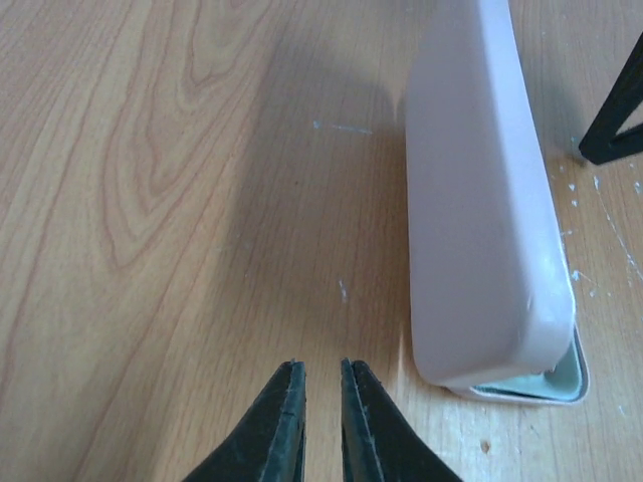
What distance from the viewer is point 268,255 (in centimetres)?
16.5

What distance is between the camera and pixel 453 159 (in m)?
0.136

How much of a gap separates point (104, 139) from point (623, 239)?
289 millimetres

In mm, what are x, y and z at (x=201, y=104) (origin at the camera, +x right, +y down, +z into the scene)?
(-56, -66, 189)

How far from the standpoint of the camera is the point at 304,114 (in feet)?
0.674

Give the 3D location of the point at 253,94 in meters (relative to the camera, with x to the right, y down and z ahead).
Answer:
(-0.033, -0.076, 0.202)

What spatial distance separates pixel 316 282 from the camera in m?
0.166

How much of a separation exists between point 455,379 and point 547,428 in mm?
81

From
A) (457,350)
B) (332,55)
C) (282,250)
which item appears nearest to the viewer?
(457,350)

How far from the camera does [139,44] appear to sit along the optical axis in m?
0.194

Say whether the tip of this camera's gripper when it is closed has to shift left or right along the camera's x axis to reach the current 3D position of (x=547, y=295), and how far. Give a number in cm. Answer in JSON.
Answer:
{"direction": "right", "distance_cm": 5.2}

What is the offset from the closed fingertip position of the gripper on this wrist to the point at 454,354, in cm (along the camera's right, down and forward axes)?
(4.0, -0.1, 2.4)

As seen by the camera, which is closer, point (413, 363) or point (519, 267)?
point (519, 267)

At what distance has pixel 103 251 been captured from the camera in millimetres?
147

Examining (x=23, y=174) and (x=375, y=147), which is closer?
(x=23, y=174)

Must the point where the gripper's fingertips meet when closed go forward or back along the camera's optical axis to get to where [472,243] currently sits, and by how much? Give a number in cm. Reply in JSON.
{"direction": "forward", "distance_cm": 2.0}

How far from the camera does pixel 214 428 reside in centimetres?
13.2

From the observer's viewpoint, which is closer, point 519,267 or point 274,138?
point 519,267

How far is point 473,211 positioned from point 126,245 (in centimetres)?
12.5

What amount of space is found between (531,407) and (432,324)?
77mm

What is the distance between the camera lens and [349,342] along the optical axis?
15.9 centimetres

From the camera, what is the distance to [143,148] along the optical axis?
17.0 cm

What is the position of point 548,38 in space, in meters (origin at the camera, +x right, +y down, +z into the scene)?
(0.189, -0.168, 0.320)

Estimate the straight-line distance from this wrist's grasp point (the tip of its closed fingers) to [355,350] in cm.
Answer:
6.5

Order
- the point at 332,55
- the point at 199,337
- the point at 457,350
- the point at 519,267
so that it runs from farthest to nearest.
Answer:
the point at 332,55, the point at 199,337, the point at 457,350, the point at 519,267

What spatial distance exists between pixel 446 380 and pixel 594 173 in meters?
0.213

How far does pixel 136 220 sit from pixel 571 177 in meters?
0.254
